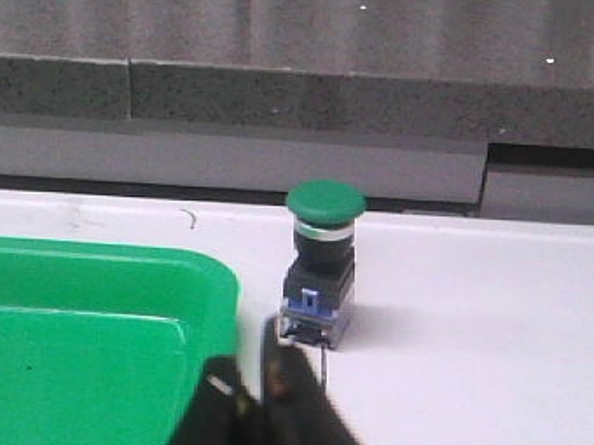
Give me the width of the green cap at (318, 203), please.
approx. 1.5 in
